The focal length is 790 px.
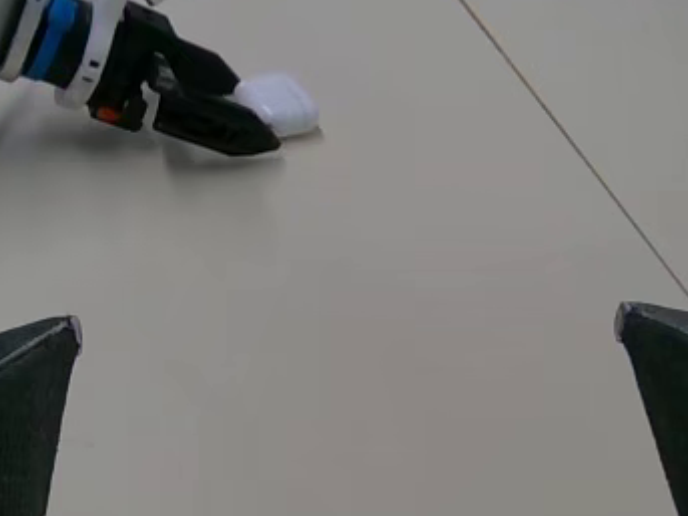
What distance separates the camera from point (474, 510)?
294 mm

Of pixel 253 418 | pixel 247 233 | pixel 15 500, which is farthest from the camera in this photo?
pixel 247 233

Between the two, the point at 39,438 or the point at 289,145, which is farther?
the point at 289,145

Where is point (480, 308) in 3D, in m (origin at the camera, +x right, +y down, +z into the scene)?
(0.064, 0.024, 0.380)

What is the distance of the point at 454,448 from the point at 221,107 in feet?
0.73

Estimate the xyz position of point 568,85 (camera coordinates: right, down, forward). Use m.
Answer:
(0.161, -0.125, 0.576)

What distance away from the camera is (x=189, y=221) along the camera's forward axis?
0.40 m

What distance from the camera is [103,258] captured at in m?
0.37

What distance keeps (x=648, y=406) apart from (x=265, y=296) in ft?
0.90

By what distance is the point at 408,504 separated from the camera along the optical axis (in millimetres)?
291

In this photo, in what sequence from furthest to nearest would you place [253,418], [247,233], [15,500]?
[247,233], [253,418], [15,500]

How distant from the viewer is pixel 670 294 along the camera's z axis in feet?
1.35

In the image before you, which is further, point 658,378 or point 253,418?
point 253,418

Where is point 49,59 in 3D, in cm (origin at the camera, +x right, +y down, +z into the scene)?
(-15.4, -10.3, 39.4)

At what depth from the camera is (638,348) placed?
0.337 ft

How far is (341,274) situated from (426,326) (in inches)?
1.94

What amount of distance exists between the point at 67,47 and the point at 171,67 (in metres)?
0.06

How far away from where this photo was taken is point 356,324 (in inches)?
14.16

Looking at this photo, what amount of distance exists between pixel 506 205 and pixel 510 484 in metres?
0.19

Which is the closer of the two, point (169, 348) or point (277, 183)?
point (169, 348)

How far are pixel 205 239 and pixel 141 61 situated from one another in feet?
0.35

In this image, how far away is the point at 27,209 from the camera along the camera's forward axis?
1.252 ft

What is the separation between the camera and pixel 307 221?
16.18 inches
